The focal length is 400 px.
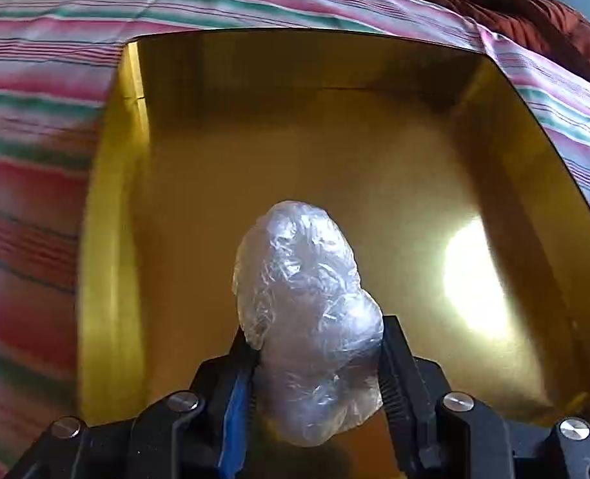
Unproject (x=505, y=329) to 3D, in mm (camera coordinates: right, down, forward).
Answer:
(126, 56, 211)

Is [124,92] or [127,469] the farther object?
[124,92]

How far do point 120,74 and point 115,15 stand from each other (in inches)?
7.06

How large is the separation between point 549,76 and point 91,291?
0.52 metres

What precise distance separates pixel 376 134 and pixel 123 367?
0.720ft

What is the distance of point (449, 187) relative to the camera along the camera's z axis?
25.7cm

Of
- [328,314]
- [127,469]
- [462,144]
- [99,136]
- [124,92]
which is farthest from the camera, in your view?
[462,144]

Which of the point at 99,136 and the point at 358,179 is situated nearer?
the point at 99,136

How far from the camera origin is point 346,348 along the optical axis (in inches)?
4.00

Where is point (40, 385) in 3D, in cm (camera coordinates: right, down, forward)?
(-12.7, 7.3, 15.7)

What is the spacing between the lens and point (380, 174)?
9.97 inches

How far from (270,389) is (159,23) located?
0.34m

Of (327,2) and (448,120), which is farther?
(327,2)

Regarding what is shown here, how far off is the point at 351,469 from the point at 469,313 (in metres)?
0.11

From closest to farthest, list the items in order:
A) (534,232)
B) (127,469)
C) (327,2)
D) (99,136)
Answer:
(127,469), (99,136), (534,232), (327,2)

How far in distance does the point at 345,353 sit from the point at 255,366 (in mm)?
25

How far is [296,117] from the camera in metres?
0.27

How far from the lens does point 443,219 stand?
24.3 cm

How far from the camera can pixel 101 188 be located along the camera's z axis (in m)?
0.18

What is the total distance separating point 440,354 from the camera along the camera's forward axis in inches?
7.85

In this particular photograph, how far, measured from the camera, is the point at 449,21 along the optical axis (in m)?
0.40

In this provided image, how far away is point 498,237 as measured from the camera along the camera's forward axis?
242mm

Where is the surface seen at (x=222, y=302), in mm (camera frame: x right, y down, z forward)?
(-37, 32, 198)
